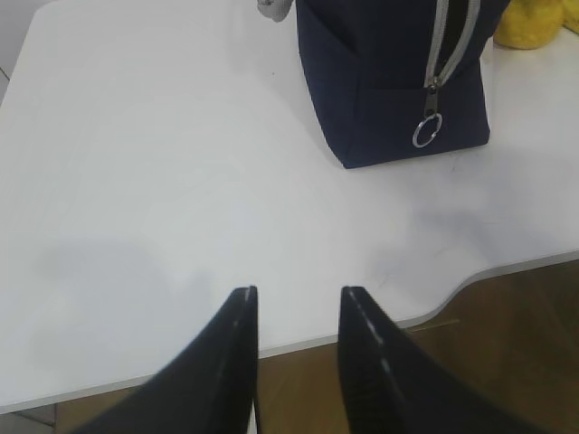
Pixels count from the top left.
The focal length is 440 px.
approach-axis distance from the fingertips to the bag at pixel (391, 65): 0.255 meters
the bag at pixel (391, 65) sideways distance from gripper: 0.073 meters to the right
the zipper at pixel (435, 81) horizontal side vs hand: right
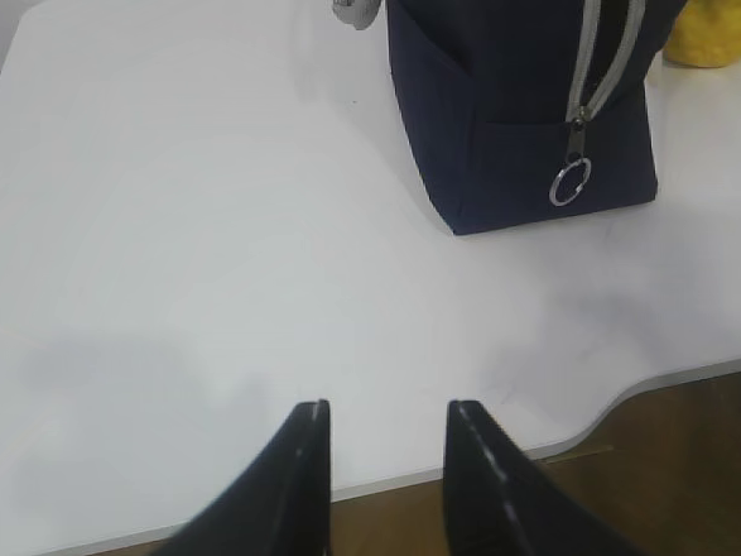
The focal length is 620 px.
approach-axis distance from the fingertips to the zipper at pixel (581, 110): 0.256 meters
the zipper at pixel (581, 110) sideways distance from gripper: 0.109 meters to the right
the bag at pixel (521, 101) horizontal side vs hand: right
